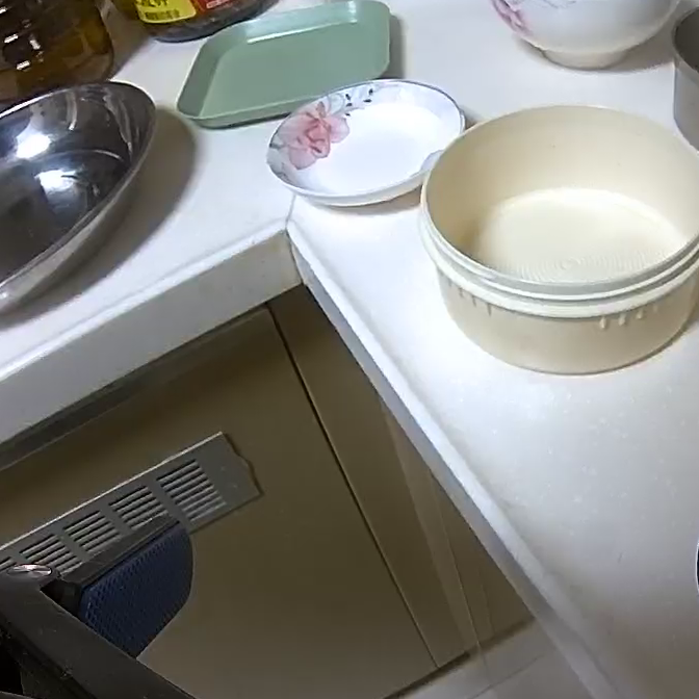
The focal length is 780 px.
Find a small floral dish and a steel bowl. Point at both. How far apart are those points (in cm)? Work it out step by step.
Small floral dish: pixel (357, 147), depth ~ 41.6 cm
Steel bowl: pixel (22, 199), depth ~ 43.7 cm
Difference across the image ~ 22.0 cm
Depth difference = 43.7 - 41.6 = 2.1 cm
Distance = sqrt(difference across the image**2 + depth difference**2) = sqrt(22.0**2 + 2.1**2) = 22.1 cm
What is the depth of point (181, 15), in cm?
53.4
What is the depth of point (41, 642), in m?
0.069
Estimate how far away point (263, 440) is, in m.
0.501
